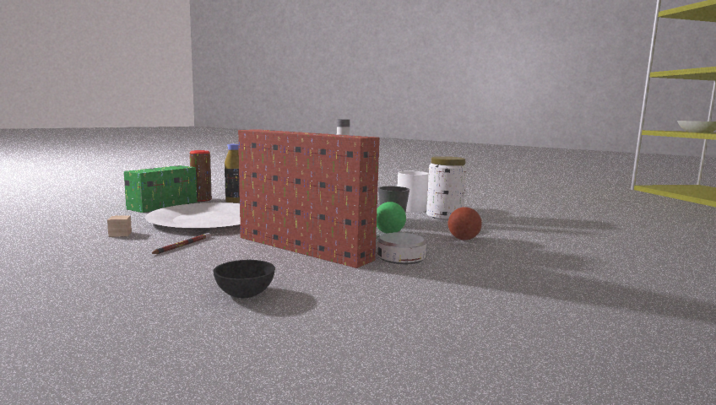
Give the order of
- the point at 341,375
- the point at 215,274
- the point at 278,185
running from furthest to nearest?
the point at 278,185 → the point at 215,274 → the point at 341,375

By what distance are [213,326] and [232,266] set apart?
0.136 meters

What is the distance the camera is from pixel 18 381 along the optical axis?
42.7cm

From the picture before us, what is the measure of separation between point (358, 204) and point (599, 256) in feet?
1.552

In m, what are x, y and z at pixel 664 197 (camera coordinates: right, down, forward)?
(1.004, -0.015, 1.538)

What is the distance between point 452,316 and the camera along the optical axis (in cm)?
58.9

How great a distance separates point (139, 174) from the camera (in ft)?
3.590

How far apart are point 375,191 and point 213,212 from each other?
20.16 inches

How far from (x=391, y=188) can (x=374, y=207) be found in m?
0.307

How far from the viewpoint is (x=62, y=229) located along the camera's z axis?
3.113 feet

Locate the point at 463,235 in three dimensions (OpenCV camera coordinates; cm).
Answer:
(20.9, 6.6, 92.5)

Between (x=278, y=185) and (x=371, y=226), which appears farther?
(x=278, y=185)

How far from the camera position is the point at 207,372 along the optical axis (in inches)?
17.73

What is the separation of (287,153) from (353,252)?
20.8cm

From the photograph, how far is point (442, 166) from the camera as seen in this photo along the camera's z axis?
43.30 inches

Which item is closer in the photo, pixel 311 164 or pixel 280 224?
pixel 311 164

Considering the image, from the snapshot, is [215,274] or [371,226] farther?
[371,226]

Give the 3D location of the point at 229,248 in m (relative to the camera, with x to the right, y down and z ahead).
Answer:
(-0.233, 0.083, 0.850)

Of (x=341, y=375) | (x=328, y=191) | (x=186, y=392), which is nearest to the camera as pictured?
(x=186, y=392)

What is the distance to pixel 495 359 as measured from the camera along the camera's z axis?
19.23 inches

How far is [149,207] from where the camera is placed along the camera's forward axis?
1124mm

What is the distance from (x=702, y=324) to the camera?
588mm

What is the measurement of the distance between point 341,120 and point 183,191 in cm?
46.3
